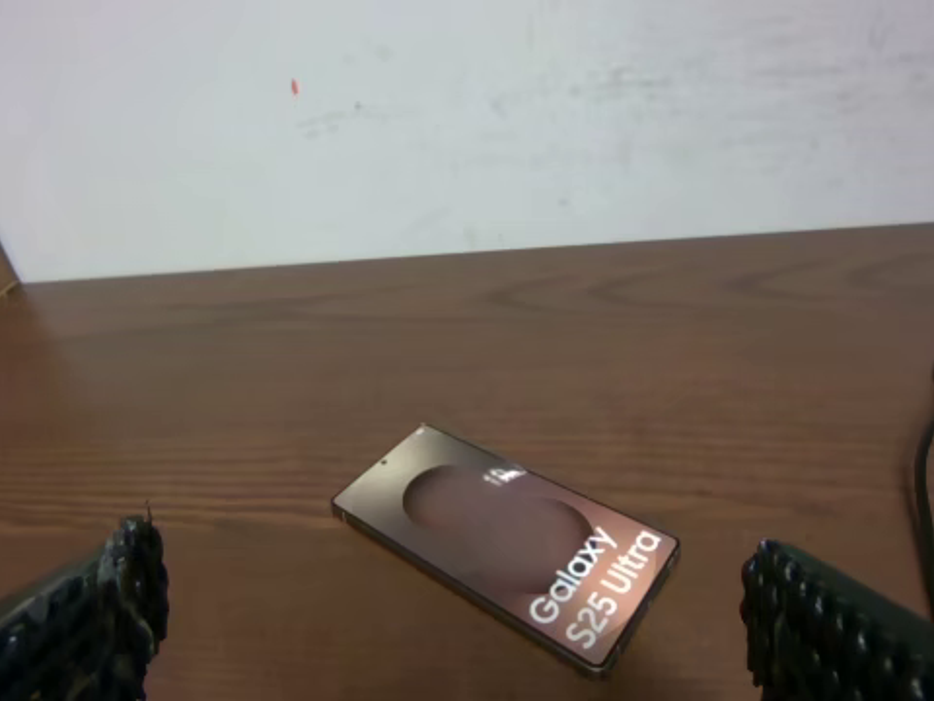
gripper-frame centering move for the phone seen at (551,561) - Right by 38 mm / down by 138 mm.
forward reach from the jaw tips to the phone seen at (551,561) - 143 mm.
